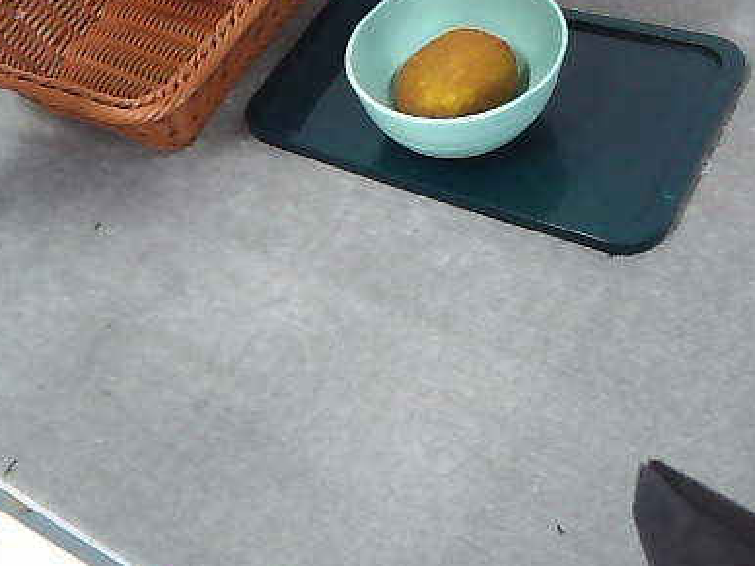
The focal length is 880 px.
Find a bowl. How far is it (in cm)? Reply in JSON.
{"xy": [495, 2], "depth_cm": 50.8}
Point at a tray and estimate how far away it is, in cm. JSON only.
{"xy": [602, 172], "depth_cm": 48.2}
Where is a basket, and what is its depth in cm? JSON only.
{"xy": [78, 32], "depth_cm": 63.5}
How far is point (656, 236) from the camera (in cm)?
44.9
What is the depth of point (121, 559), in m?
0.415
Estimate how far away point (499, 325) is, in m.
0.444
